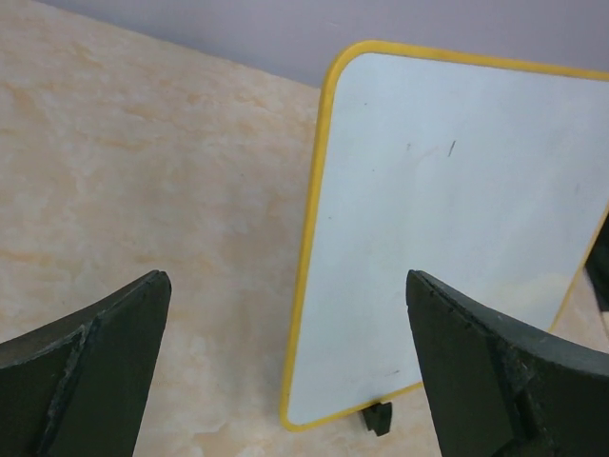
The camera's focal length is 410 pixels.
> Please report the distance between the lens and the point at (307,45). (Unit: centimeters)
54.7 centimetres
> From this vantage point, how far off is the whiteboard seen at (466,219), in centimeters?
30.9 centimetres
> depth from camera for the point at (319,340)
(Unit: centimeters)
28.3 centimetres
> The point at (426,230) — depth, in centimeters?
29.1 centimetres
